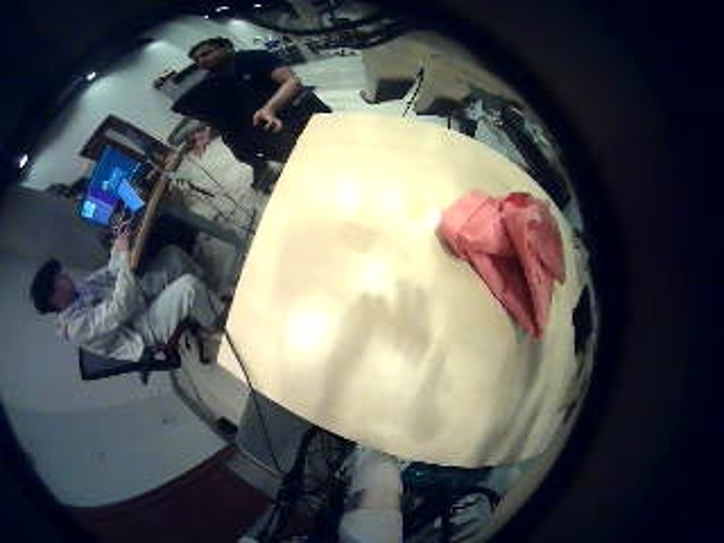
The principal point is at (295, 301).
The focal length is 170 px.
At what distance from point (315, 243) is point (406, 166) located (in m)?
0.26

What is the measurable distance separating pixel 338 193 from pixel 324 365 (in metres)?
0.33

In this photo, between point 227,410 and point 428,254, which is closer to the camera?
point 428,254

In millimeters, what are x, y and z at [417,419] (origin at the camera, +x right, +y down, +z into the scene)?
(204, 201, 206)

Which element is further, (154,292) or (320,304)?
(154,292)

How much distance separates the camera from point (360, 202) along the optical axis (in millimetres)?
278

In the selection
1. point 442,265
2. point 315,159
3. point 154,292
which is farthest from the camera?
point 154,292

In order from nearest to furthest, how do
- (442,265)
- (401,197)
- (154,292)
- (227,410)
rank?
(442,265) < (401,197) < (154,292) < (227,410)

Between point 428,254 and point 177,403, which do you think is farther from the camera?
point 177,403

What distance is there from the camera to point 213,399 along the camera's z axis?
4.662 feet

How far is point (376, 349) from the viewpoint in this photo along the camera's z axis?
0.25 m

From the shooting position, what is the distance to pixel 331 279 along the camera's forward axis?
11.38 inches

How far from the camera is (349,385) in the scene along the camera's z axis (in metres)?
0.26

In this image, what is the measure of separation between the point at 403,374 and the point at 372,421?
0.10 metres

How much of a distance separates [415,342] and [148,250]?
2130 mm

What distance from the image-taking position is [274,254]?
1.115 ft

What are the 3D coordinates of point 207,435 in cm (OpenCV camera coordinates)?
(-86.9, 131.9, 124.6)

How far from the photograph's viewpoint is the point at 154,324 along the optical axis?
0.73m

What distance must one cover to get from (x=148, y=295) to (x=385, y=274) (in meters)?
1.21

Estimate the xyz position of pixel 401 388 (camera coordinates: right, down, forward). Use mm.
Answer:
(170, 141, 226)

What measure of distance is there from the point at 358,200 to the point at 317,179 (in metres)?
0.11

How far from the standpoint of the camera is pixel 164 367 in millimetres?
846

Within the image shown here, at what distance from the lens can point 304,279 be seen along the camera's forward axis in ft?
1.01
